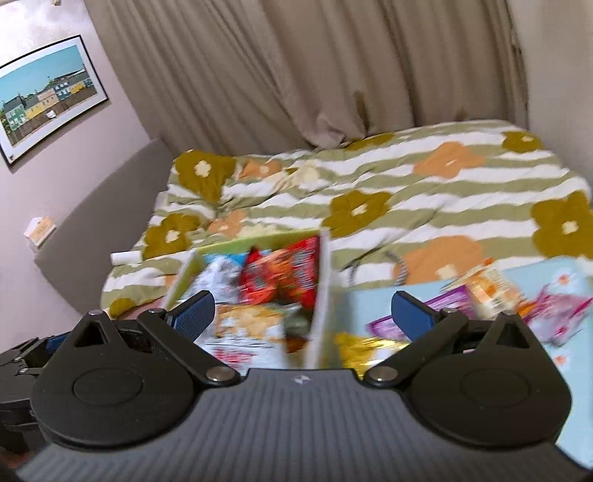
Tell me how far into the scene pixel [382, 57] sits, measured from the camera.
41.6 inches from the camera.
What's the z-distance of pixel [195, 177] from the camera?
Roughly 47.0 inches.
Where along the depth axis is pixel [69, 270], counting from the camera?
About 34.0 inches.
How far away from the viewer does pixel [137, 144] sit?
Roughly 56.0 inches.
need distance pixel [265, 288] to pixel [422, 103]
About 50.6 inches.
